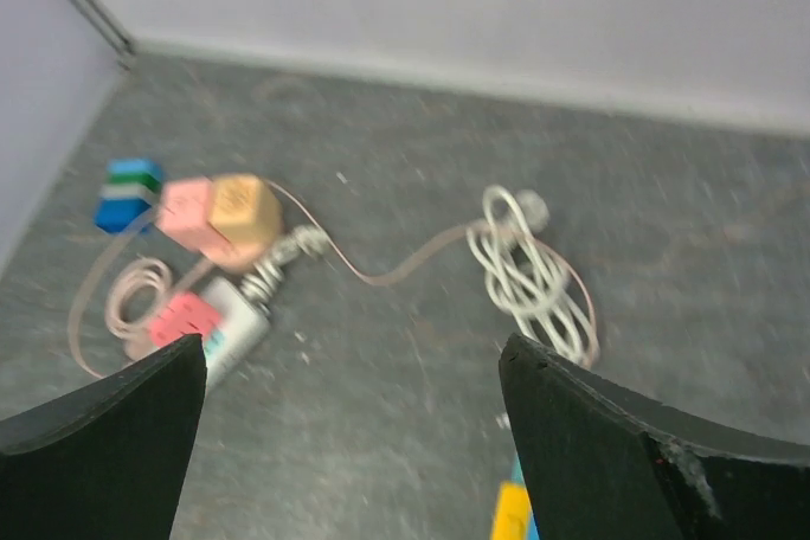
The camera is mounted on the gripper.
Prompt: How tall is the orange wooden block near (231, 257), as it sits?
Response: 3.1 centimeters

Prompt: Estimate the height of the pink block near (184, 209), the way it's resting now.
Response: 9.0 centimeters

